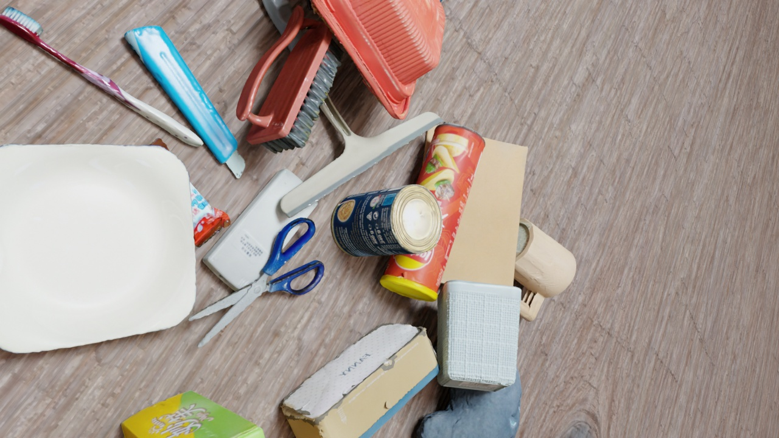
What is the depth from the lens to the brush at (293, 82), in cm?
54.9
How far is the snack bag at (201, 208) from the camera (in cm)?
52.4
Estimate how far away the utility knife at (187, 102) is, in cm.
54.3
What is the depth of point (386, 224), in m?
0.589
